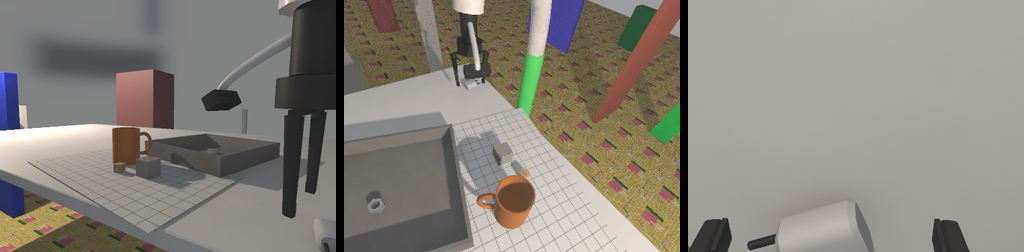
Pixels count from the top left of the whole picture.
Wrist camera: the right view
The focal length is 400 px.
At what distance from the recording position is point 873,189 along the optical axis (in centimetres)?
19.7

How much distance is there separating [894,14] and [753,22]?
5.5 cm

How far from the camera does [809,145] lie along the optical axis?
0.183 m

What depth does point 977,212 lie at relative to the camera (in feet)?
0.674

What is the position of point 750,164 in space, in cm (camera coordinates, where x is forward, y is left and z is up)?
(18.7, 4.9, -1.8)

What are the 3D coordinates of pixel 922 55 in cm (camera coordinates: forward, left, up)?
(16.2, -2.7, 2.9)

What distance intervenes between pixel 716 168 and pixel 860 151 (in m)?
0.068

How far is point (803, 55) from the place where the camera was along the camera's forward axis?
0.527 ft

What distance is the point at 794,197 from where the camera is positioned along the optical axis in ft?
0.649

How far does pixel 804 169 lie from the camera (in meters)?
0.189

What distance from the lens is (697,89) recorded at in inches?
6.58

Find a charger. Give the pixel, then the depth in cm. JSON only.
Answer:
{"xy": [820, 241], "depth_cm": 18.2}

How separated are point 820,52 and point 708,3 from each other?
0.152ft

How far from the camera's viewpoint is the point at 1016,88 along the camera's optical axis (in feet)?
0.560
